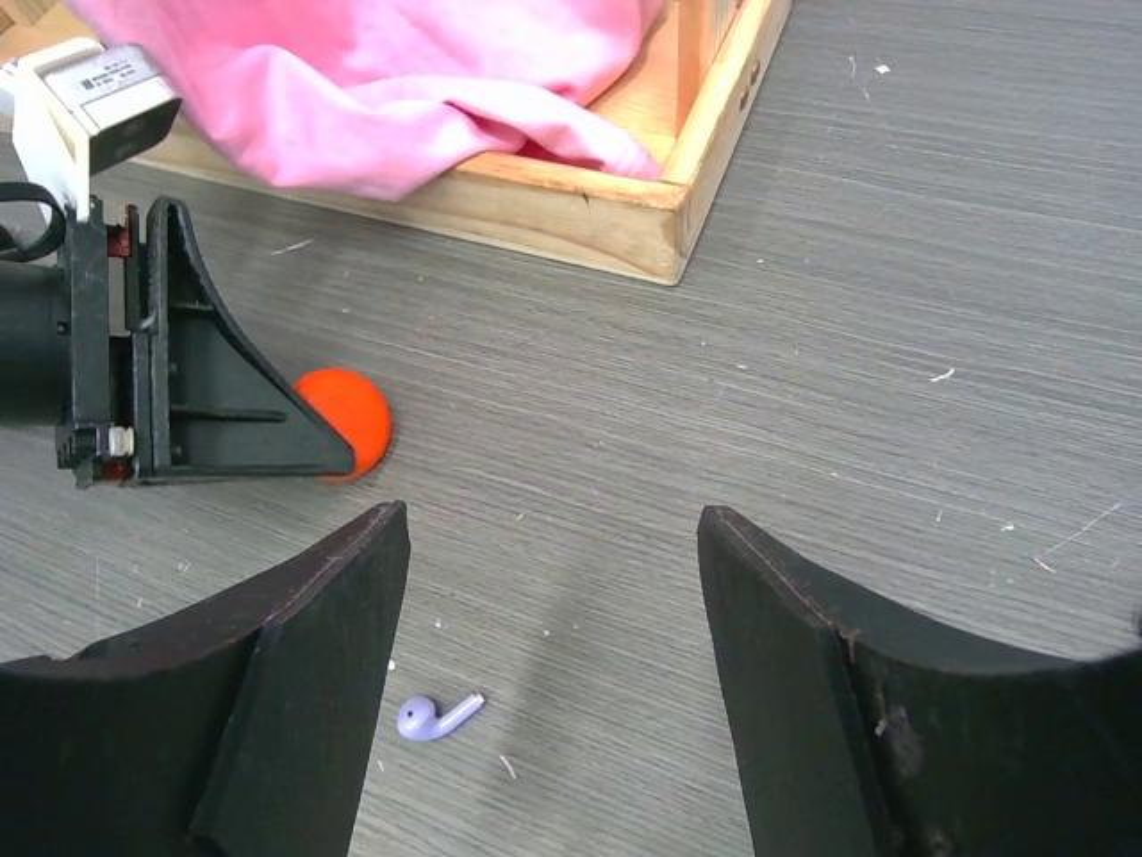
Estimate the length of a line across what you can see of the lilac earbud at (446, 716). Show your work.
Physical size ≈ 2.8 cm
Opposite edges: (398, 720), (473, 715)
Size in pixels = √((473 − 398)² + (720 − 715)²) = 75 px
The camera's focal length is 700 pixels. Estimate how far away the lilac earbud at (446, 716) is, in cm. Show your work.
Depth = focal length × physical size / size in pixels = 700 × 2.8 / 75 = 26.1 cm
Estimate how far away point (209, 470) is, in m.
0.253
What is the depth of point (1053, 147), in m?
0.363
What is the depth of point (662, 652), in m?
0.270
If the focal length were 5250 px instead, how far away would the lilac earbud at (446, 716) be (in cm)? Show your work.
Depth = focal length × physical size / size in pixels = 5250 × 2.8 / 75 = 196.0 cm
